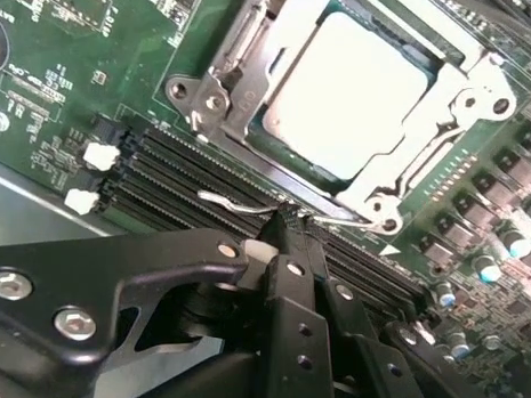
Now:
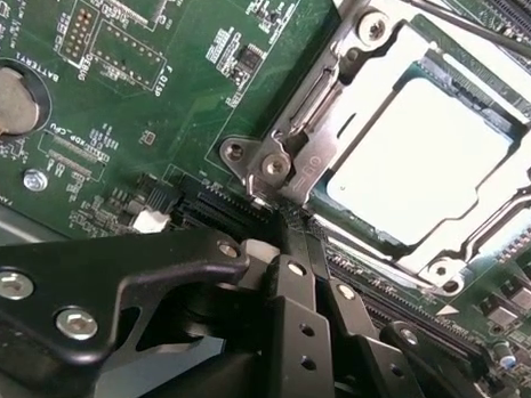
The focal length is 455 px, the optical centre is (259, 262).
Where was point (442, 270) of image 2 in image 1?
[378, 206]
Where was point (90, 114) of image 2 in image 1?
[45, 55]
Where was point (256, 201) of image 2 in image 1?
[199, 137]
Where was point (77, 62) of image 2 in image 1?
[29, 3]
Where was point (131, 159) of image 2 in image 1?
[85, 99]
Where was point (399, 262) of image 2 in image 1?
[337, 198]
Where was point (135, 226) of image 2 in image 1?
[85, 158]
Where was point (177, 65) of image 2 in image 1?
[122, 6]
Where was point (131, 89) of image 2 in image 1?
[81, 30]
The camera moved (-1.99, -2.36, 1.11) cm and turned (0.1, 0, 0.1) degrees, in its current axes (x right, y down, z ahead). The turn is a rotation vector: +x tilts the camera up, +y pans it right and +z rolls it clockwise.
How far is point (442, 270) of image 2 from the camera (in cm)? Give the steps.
In image 1: (378, 206)
Lens distortion: small
With the camera's turn undone = (378, 206) rotated by (-0.1, 0, -0.1) degrees = (378, 207)
Parallax in x = 378 - 442 = -64 px
Pixels from centre = 378 - 259 = 119 px
Depth = (focal length * move right - pixels from centre * move ahead) / parallax = (455 * (-1.99) - 119 * 1.11) / (-64) = (-905.45 - 132.09) / (-64) = -1037.54 / (-64) = 16.2 cm
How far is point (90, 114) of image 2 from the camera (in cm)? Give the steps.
In image 1: (45, 55)
Lens distortion: small
With the camera's turn undone = (45, 55) rotated by (-0.1, 0, -0.1) degrees = (45, 56)
Parallax in y = 56 - 114 = -58 px
Pixels from centre = 56 - 262 = -206 px
Depth = (focal length * move down - pixels from centre * move ahead) / parallax = (455 * (-2.36) - (-206) * 1.11) / (-58) = (-1073.8 - (-228.66)) / (-58) = -845.14 / (-58) = 14.6 cm
